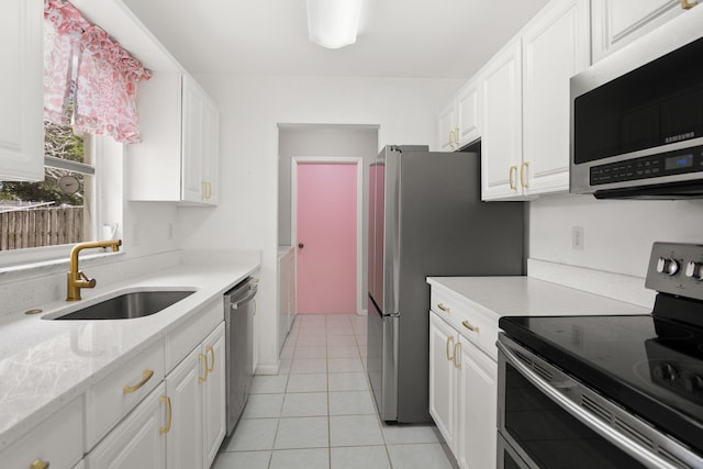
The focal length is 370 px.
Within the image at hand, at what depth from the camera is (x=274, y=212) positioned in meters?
3.00

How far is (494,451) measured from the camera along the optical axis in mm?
1349

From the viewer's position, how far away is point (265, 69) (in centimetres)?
287

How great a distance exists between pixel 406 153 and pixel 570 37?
97cm

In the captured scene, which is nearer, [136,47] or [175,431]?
[175,431]

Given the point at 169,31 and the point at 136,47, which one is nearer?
the point at 136,47

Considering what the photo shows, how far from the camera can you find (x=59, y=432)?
0.75m

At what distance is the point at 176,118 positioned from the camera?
2227 millimetres

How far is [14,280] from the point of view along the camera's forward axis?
1379 mm

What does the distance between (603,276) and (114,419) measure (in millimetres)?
1825

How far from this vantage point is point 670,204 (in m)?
1.32

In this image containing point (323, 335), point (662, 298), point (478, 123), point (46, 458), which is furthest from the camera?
point (323, 335)

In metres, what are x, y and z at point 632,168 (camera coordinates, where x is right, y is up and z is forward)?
(0.78, 0.18, 1.02)

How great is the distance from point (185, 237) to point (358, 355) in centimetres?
181

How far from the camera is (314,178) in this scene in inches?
190

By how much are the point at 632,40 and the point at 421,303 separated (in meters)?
1.53

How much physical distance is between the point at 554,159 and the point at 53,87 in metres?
2.09

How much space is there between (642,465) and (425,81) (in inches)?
113

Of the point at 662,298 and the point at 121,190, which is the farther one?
the point at 121,190

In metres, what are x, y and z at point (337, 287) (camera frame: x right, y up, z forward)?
(-0.18, -0.70, 4.91)

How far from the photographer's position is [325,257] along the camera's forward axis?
16.0 ft

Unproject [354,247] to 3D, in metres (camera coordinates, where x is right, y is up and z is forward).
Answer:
(0.04, -0.18, 4.89)

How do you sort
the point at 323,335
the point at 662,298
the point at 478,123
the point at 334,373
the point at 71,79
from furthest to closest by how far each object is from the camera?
the point at 323,335 → the point at 334,373 → the point at 478,123 → the point at 71,79 → the point at 662,298
